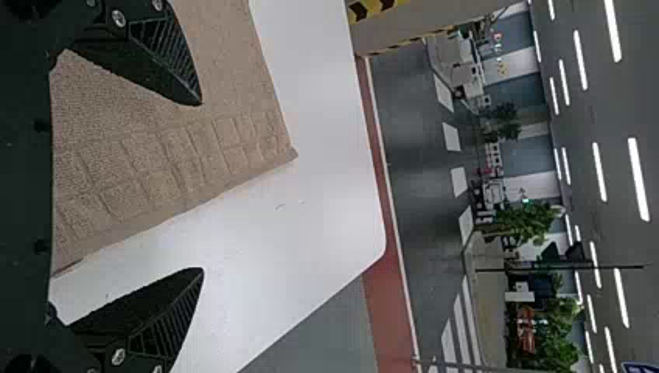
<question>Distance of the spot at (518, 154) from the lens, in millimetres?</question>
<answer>13566 mm.</answer>
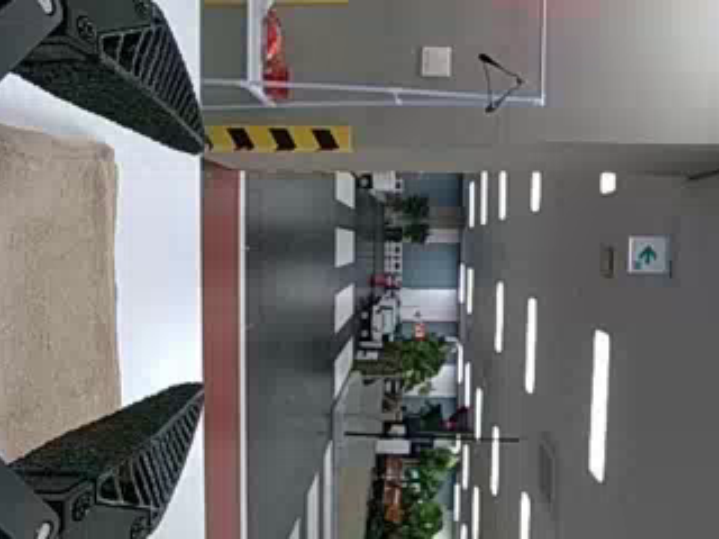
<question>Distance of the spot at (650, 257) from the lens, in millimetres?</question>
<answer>2861 mm.</answer>
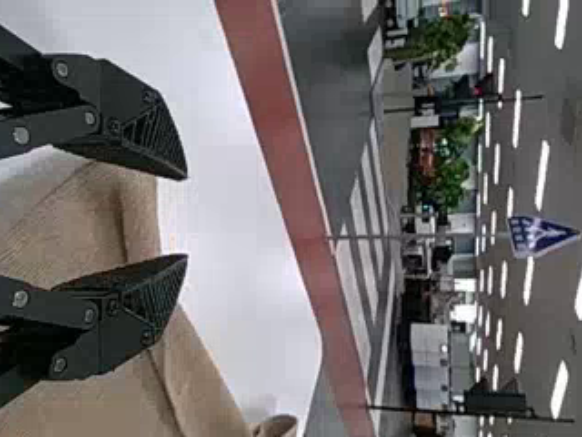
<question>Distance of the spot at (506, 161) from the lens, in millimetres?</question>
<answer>9017 mm.</answer>
